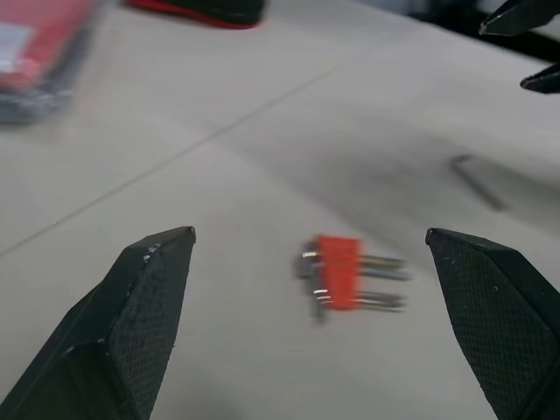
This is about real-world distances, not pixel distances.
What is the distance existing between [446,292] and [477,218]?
0.207 metres

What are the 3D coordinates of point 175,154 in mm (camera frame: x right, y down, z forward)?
(-87, -48, 288)

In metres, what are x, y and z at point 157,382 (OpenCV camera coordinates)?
(-0.026, 0.036, 0.073)

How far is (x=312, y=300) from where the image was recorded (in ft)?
0.661

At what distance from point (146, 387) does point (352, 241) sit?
17.9cm

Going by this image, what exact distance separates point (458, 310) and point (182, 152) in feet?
0.830

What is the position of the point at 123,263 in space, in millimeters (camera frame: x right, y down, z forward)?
(-32, 11, 70)

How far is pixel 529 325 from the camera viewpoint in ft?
0.201

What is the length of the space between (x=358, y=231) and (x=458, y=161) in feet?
0.494

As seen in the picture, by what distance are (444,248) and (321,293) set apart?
0.120 m

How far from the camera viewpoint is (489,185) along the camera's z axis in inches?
11.76

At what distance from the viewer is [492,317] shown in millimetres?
71

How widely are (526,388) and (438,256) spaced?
40 mm

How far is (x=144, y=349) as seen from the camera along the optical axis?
0.219ft

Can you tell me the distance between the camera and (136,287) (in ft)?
0.210

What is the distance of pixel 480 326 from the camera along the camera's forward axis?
7.5cm

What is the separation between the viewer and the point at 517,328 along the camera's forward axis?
64mm

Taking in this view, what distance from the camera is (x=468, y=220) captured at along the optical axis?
0.265m
